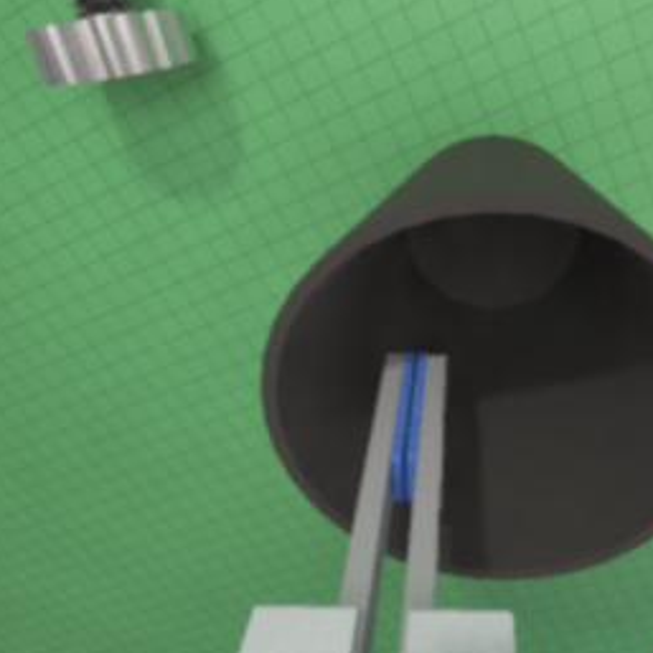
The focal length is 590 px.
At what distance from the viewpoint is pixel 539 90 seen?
157 millimetres

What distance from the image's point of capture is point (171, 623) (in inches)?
13.16

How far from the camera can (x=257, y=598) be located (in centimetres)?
31.1

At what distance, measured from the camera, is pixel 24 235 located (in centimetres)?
23.0

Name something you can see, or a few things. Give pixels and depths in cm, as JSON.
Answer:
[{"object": "cup", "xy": [532, 364], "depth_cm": 16.9}]

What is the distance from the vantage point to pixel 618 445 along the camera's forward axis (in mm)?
130

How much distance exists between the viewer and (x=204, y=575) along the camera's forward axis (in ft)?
1.015

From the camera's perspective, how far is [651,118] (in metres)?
0.152
